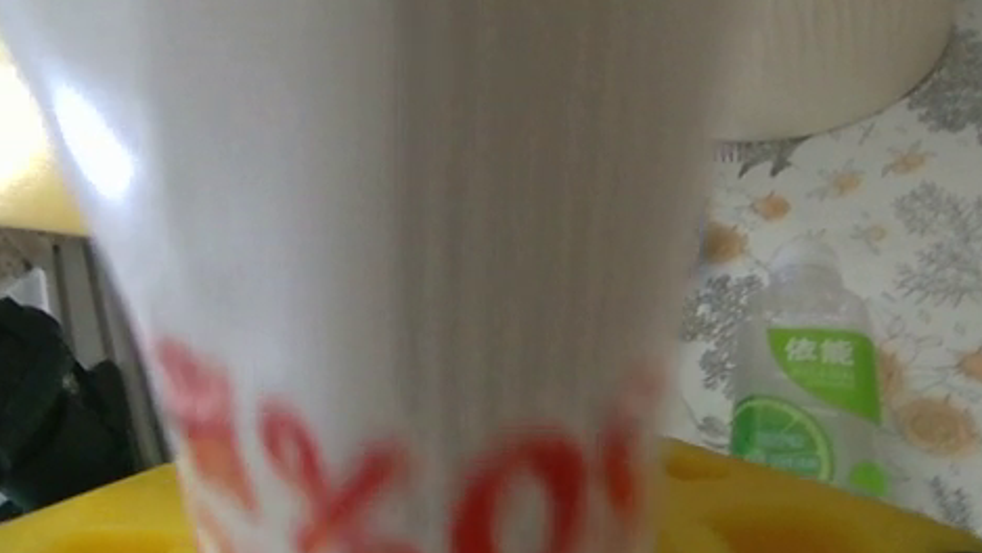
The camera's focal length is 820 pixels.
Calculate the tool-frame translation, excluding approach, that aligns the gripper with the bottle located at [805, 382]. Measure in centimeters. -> 15.1 centimetres right and 15.1 centimetres down.
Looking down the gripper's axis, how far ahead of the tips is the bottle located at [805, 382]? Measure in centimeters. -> Around 19.2 centimetres.
